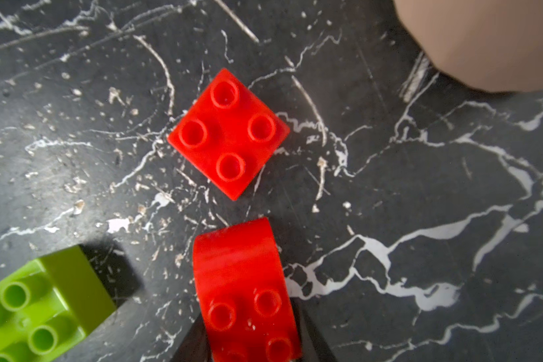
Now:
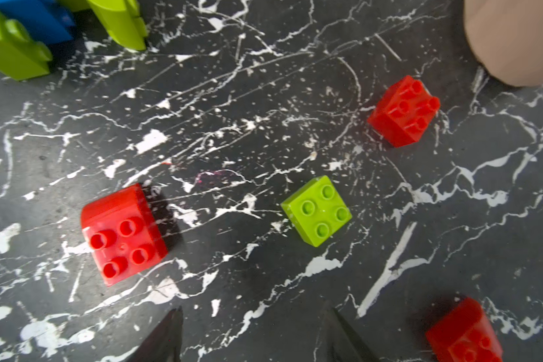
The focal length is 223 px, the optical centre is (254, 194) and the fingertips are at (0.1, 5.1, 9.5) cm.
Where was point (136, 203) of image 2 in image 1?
out of view
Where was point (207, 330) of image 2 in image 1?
out of view
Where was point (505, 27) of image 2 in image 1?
out of view
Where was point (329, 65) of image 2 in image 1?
[117, 50]
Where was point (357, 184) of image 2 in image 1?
[158, 259]
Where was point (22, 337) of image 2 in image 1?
out of view
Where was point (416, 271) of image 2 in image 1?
out of view
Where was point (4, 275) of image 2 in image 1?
out of view
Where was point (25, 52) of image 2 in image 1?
out of view
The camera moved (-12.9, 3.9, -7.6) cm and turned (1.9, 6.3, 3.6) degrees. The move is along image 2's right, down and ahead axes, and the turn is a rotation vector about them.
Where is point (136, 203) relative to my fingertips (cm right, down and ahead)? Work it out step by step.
Same point in image 1: out of view, so can't triangulate
Estimated depth ≈ 12.8 cm
Right of the camera = (x - centre x) × depth / focal length = (136 - 254) × 12.8 / 223 = -6.8 cm
Down from the camera = (y - centre y) × depth / focal length = (203 - 194) × 12.8 / 223 = 0.5 cm
From the fingertips = (right, down, depth) - fingertips = (-6.8, 0.5, 12.8) - (0.1, 5.1, 9.5) = (-6.9, -4.6, 3.3) cm
If I closed now, would that point be between the fingertips? no
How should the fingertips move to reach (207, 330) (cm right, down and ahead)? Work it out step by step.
Same point in image 1: out of view, so can't triangulate
Estimated depth ≈ 15.0 cm
Right of the camera ≈ -3.1 cm
Down from the camera ≈ 8.5 cm
From the fingertips = (right, down, depth) - fingertips = (-3.1, 8.5, 15.0) - (0.1, 5.1, 9.5) = (-3.2, 3.4, 5.5) cm
If I closed now, would that point be between the fingertips? no
